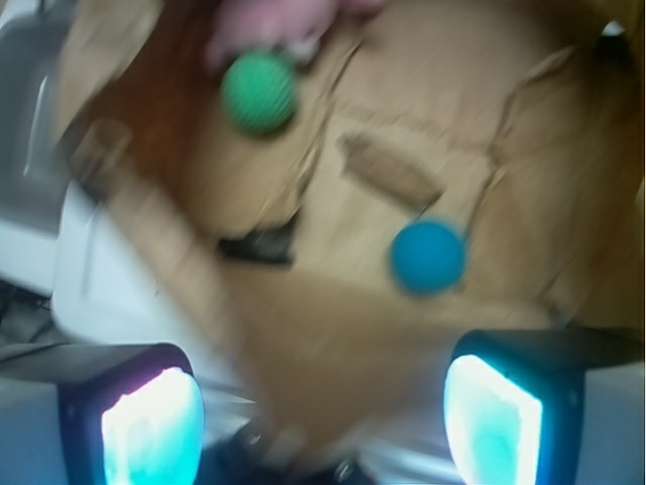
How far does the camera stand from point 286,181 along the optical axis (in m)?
0.20

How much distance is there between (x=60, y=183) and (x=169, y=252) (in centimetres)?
30.2

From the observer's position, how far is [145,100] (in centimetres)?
19.5

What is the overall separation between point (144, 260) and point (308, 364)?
0.07m

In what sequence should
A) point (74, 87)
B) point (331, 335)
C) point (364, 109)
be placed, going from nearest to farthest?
point (74, 87), point (331, 335), point (364, 109)

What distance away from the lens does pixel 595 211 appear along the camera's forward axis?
17.6 centimetres

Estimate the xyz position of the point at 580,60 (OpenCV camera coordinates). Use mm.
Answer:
(155, -106, 170)

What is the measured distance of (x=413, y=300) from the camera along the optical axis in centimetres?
19.8

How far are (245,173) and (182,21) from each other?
9.7 centimetres

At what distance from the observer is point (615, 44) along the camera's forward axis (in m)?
0.16

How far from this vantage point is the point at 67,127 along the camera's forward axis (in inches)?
3.80

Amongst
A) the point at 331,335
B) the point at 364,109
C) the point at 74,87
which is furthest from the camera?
the point at 364,109

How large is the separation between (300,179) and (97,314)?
0.580 feet

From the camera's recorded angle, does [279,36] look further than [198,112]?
No

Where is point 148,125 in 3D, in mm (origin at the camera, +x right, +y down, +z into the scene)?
(-97, -75, 200)

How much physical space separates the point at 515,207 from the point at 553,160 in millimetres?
35

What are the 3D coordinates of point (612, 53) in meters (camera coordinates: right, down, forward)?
(0.171, -0.109, 0.161)

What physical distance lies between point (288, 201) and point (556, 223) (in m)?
0.16

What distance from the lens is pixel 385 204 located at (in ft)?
0.67

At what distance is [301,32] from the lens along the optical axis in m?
0.17

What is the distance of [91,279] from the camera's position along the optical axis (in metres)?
0.23

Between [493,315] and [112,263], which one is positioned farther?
[112,263]

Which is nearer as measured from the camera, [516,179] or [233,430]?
[516,179]
